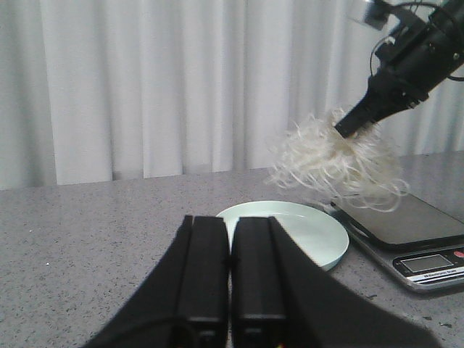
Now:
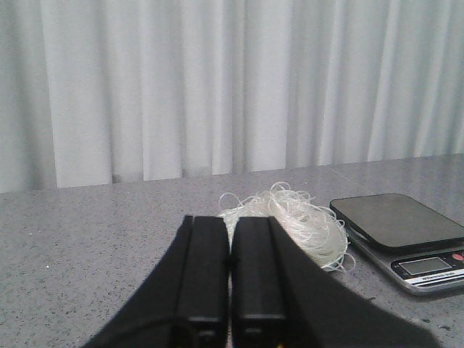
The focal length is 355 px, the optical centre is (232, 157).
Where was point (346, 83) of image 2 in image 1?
[347, 80]
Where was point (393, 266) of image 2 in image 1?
[394, 263]
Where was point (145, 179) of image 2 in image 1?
[145, 176]
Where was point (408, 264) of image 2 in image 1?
[410, 262]
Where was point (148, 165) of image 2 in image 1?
[148, 162]
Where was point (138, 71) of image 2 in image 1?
[138, 67]
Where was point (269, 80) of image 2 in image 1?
[269, 76]
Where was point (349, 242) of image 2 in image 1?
[350, 240]
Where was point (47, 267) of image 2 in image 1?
[47, 264]
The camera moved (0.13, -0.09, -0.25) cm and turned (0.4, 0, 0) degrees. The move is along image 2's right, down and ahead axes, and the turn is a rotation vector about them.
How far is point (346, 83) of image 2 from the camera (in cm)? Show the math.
Same point in image 1: (347, 80)
Lens distortion: small
Without the rotation = (347, 80) rotated by (-0.4, 0, 0) degrees = (347, 83)
Shift in x = 347 - 346 = 1 px, too small to triangulate
Depth ~ 82.0 cm
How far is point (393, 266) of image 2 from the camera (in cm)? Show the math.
Same point in image 1: (394, 263)
Lens distortion: small
Without the rotation = (394, 263) rotated by (-0.4, 0, 0) degrees = (394, 266)
Shift in x = 394 - 393 = 1 px, too small to triangulate
Depth ~ 40.3 cm
